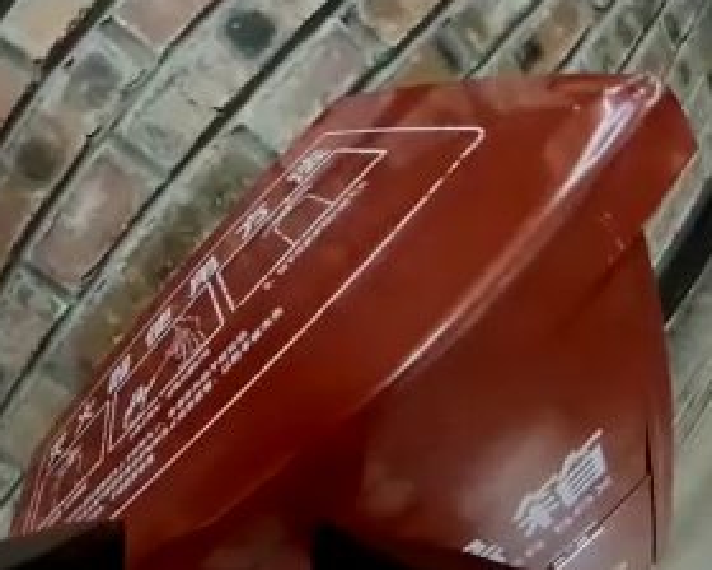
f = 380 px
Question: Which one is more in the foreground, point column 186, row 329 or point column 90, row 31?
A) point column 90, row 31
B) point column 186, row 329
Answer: B) point column 186, row 329

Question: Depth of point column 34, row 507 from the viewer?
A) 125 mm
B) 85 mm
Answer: A) 125 mm

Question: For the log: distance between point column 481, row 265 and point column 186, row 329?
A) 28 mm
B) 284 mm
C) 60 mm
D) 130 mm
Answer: D) 130 mm

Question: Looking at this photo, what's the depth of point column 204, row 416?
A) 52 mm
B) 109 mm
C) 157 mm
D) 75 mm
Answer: B) 109 mm

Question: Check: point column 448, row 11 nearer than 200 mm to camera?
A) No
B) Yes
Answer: A) No

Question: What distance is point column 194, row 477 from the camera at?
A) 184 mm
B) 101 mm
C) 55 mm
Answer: B) 101 mm

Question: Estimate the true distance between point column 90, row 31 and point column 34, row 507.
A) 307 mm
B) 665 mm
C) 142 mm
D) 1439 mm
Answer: A) 307 mm

